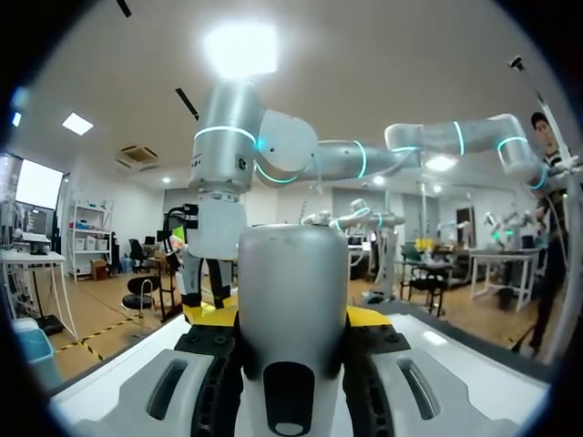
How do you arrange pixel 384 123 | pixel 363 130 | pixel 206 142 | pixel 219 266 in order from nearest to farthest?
1. pixel 206 142
2. pixel 219 266
3. pixel 384 123
4. pixel 363 130

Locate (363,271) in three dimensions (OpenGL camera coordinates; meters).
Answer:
(1.752, -1.203, -4.680)

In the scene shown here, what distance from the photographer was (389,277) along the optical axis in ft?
6.251

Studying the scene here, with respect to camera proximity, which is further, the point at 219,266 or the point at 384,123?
the point at 384,123

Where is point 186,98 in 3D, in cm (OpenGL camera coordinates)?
(-134.9, 155.8, -170.4)

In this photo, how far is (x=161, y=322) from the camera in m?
1.545

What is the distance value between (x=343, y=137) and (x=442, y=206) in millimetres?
3751

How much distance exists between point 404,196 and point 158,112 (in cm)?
634.5

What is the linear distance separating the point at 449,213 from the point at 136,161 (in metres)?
8.065

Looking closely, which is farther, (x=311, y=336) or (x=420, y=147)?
(x=420, y=147)

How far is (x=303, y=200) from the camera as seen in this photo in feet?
17.196

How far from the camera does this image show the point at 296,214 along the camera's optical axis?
5.190 metres

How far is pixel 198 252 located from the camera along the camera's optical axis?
0.730ft

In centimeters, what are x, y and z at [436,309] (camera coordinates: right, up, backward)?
(177.8, -106.1, -178.9)

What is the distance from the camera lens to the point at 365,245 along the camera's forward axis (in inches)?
197.58

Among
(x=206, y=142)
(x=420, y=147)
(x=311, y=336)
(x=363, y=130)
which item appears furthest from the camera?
(x=363, y=130)

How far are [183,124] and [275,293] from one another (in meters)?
3.123

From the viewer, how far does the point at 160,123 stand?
205.5cm

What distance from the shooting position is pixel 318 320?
7.2cm

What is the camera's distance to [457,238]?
3736 millimetres

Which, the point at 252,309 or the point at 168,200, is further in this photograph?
the point at 168,200

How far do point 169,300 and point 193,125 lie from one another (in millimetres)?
2545

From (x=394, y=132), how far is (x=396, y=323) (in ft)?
1.670
